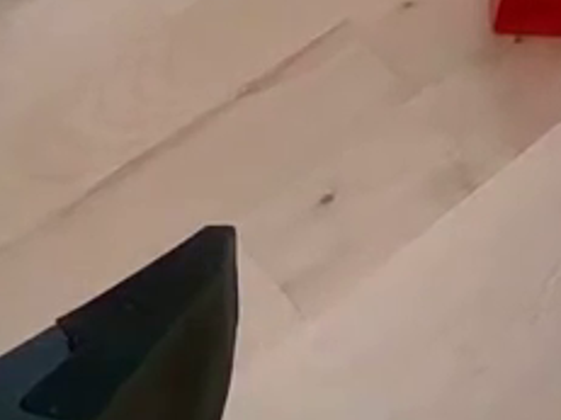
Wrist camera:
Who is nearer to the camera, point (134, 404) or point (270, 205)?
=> Point (134, 404)
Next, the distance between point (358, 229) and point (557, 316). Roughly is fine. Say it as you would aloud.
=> Eighty-two millimetres
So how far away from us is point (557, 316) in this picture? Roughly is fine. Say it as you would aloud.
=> Two hundred ninety millimetres
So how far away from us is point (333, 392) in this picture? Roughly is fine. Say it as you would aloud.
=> Two hundred eighty-six millimetres
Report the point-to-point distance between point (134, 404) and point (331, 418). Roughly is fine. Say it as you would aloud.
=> Two hundred twenty-two millimetres
